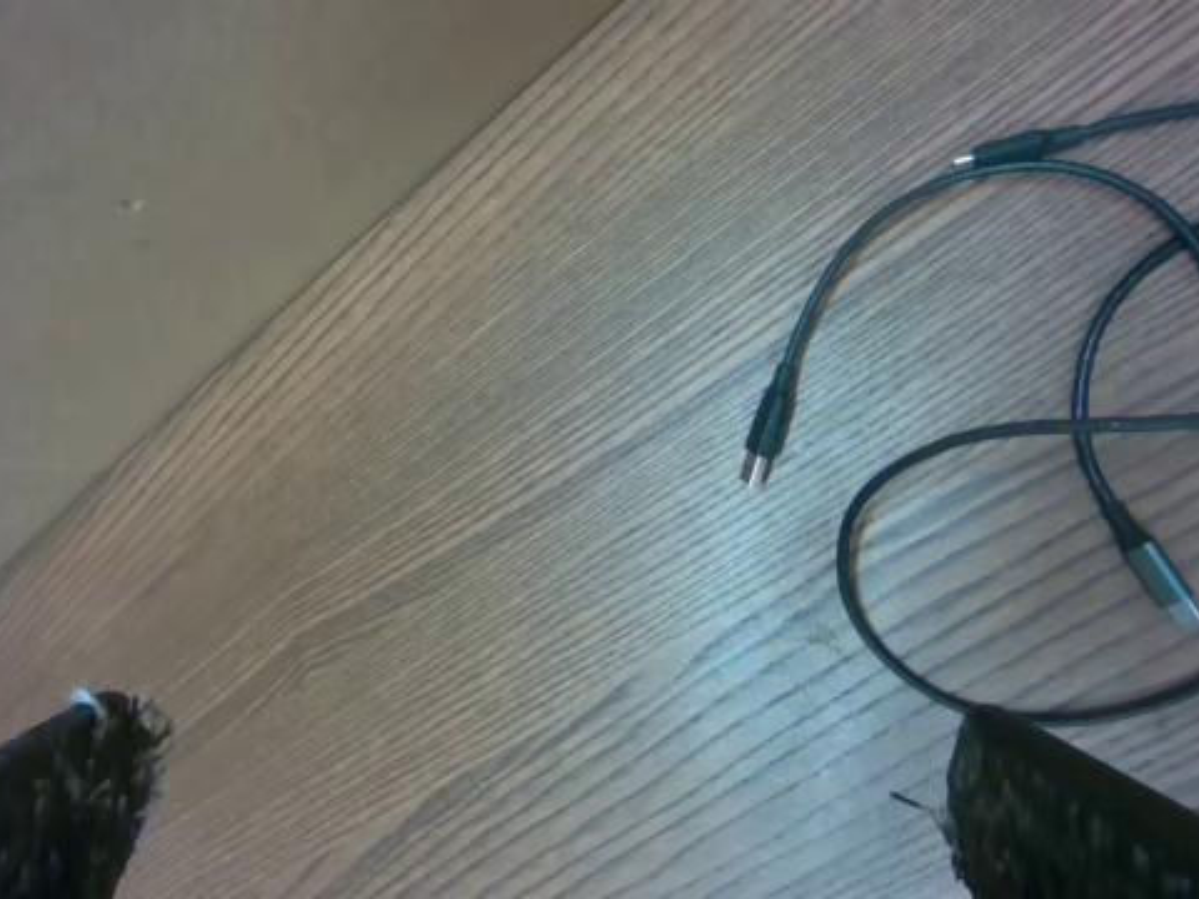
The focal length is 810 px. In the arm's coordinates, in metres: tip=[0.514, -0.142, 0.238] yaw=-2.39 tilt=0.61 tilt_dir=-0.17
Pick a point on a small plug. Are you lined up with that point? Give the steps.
Small plug: at (765, 435)
Going straight down, the gripper lands at: (807, 560)
Error right in the picture ≈ -0.016 m
Error up in the picture ≈ 0.050 m
Picture right, in the arm's axes = (cos(yaw), sin(yaw)) = (cos(-2.39), sin(-2.39)) = (-0.731, -0.683)
Picture up, in the arm's axes = (-sin(yaw), cos(yaw)) = (0.683, -0.731)
Move = error right × picture right + error up × picture up = -0.016 × (-0.731, -0.683) + 0.050 × (0.683, -0.731) = (0.046, -0.026) m
Goal = tip + move = (0.514, -0.142) + (0.046, -0.026) = (0.560, -0.168) m
Length of the move = √(0.046² + (-0.026)²) = 0.053 m
Lined up (within 0.02 m)? 0.053 ≥ 0.02, so no
